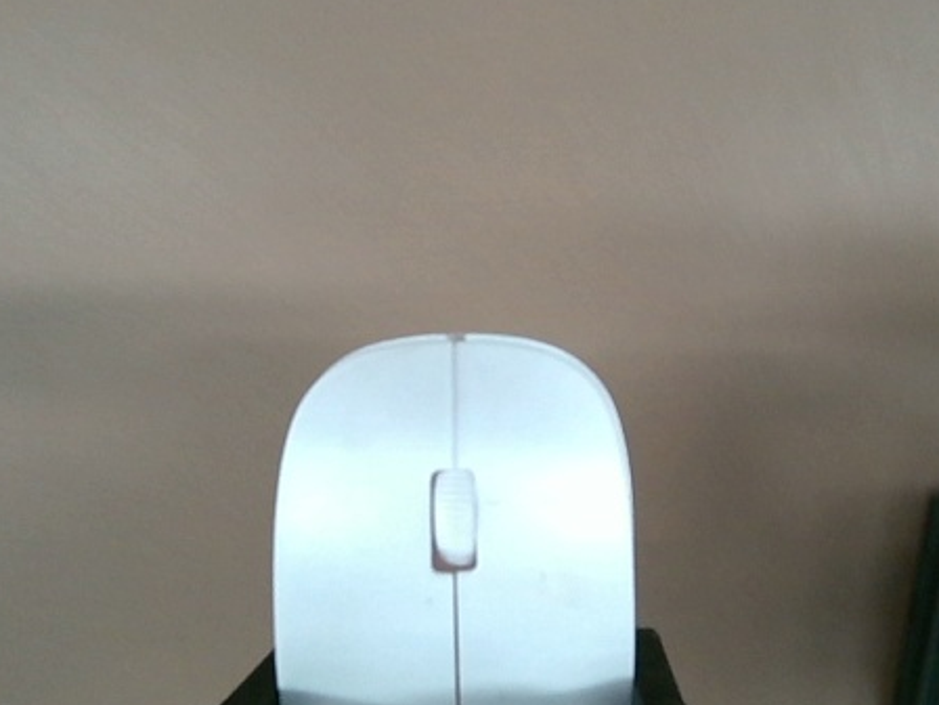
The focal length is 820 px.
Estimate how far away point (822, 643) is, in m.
0.240
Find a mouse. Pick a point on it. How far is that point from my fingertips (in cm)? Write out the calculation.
Where the fingertips would meet: at (469, 696), depth: about 16.4 cm
Mouse: at (455, 563), depth: about 12.3 cm
Ahead = object depth - fingertip depth = 12.3 - 16.4 = -4.1 cm
Right of the fingertips: about 0.1 cm
Down from the fingertips: about -3.6 cm
Straight-line distance = sqrt(ahead^2 + right^2 + down^2) = sqrt((-4.1)^2 + 0.1^2 + (-3.6)^2) = 5.5 cm
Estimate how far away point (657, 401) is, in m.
0.231
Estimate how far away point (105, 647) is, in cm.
25.0
